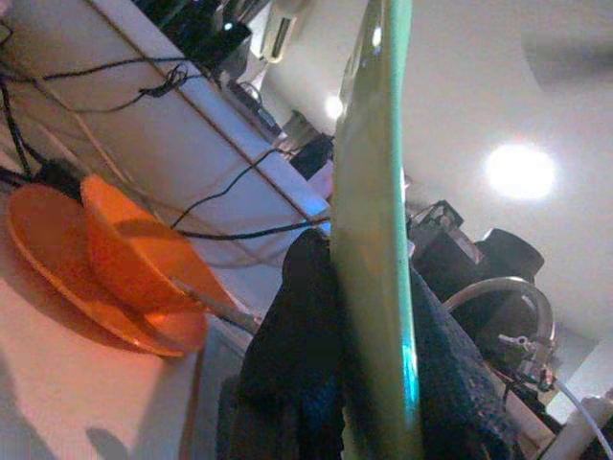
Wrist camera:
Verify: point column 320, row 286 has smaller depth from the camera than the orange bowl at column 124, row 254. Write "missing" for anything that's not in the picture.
yes
